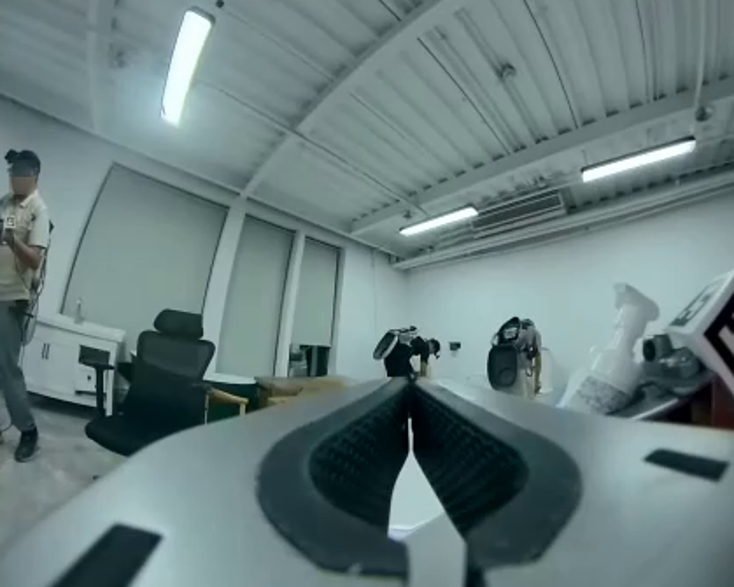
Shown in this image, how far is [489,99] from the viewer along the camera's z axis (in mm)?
1622

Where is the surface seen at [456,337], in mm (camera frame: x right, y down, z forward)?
(1452, 754, 4235)

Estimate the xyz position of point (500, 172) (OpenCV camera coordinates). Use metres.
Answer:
(1.352, -1.212, 2.282)

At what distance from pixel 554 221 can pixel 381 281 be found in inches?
116.06

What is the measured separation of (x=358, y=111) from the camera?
1965mm

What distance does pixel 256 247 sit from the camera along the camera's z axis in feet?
11.43

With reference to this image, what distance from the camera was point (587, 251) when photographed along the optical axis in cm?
282.4

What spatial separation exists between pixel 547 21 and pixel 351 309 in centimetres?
411.3

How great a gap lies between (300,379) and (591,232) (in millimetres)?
4217

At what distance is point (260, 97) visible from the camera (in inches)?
73.75

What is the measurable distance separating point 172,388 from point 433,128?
9.222 feet

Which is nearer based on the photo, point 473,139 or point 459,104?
point 459,104

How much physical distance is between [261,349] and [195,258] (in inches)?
55.15

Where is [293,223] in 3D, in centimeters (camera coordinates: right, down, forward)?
(-110.2, -100.7, 377.8)

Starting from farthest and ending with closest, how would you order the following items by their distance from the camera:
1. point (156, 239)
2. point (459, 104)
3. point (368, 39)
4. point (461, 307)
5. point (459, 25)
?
point (461, 307) > point (156, 239) > point (459, 104) > point (368, 39) > point (459, 25)

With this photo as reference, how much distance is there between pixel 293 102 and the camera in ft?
6.33

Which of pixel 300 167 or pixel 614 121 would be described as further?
pixel 300 167

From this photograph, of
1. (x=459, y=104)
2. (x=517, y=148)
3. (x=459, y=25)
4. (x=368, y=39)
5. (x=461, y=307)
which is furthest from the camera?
(x=461, y=307)

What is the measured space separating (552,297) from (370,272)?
9.549 feet

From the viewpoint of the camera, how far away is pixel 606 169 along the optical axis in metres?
1.67

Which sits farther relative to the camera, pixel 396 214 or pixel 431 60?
pixel 396 214

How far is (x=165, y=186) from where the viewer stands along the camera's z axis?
2.78 m

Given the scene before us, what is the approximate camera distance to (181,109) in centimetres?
161.3
